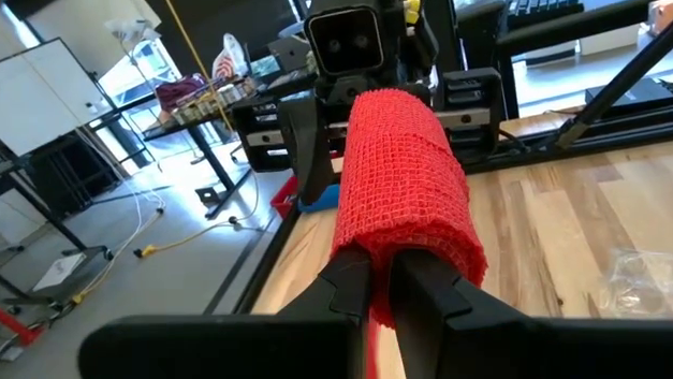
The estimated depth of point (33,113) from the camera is 3.474 m.
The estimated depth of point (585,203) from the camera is 0.494 m.
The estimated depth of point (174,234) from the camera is 3.002 m.
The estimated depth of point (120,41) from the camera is 3.473 m.
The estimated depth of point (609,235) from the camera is 0.436 m.
